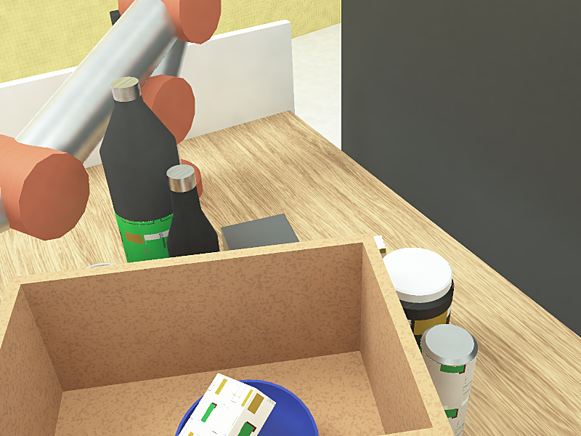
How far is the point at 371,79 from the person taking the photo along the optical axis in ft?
4.131

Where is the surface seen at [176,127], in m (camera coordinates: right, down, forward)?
(-0.174, -0.139, 0.969)

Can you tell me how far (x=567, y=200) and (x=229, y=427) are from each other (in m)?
0.603

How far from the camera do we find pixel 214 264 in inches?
25.95

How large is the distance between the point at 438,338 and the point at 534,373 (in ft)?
0.661

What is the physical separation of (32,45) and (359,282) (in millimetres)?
2816

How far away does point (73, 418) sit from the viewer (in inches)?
27.77

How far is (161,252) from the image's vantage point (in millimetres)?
773

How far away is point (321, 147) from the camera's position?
1.182m

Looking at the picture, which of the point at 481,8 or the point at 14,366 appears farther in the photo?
the point at 481,8

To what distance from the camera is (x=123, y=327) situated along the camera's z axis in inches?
27.24

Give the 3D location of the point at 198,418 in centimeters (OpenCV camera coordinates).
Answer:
(-9.0, 19.6, 61.8)

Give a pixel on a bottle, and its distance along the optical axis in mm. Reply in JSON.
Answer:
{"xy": [139, 172], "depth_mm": 705}

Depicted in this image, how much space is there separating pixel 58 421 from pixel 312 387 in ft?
0.939

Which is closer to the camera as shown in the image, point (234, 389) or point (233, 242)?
point (234, 389)

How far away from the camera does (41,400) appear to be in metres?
0.661

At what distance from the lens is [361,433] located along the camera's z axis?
2.206ft

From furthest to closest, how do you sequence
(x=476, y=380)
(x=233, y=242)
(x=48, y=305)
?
(x=233, y=242)
(x=476, y=380)
(x=48, y=305)
